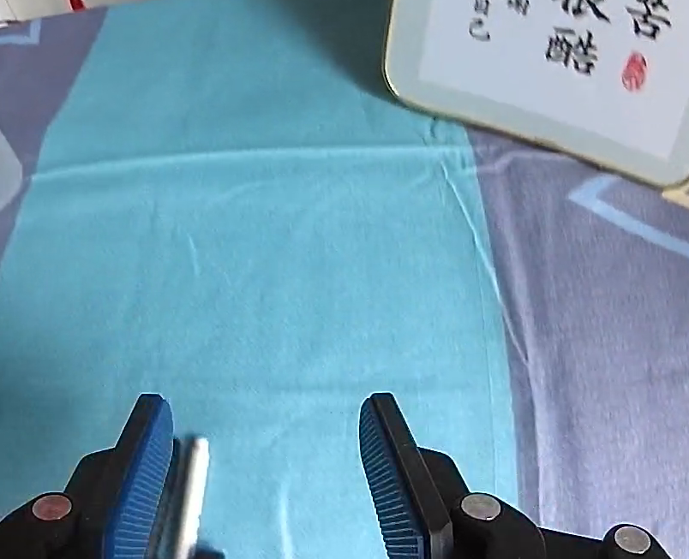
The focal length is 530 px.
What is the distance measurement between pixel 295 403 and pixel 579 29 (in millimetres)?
231

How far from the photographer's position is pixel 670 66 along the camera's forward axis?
0.23 m

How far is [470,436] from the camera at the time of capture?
0.20m

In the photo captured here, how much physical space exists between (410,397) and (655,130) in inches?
7.75

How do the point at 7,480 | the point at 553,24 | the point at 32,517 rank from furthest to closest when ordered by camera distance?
the point at 553,24, the point at 7,480, the point at 32,517

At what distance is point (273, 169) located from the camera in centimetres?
26.9

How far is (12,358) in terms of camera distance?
21.6 cm

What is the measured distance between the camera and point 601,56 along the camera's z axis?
23.7 cm

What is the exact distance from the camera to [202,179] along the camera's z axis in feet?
0.88

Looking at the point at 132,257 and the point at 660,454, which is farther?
the point at 132,257

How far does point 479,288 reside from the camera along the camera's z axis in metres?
0.24

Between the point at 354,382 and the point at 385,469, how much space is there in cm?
11.6

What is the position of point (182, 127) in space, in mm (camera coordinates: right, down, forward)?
(-93, -89, 287)

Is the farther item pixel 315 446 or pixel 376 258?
pixel 376 258

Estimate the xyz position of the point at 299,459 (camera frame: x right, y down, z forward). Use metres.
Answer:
(-0.016, 0.071, 0.199)

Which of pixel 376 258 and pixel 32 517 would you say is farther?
pixel 376 258

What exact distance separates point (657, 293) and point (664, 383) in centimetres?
4.7

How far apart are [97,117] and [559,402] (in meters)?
0.30

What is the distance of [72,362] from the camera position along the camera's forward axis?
217mm

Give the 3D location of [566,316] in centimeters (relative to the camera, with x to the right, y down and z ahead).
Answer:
(10.3, 1.7, 22.9)

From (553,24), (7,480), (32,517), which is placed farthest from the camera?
(553,24)

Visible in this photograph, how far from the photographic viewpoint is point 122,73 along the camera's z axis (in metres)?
0.32

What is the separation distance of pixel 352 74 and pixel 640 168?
0.18 metres
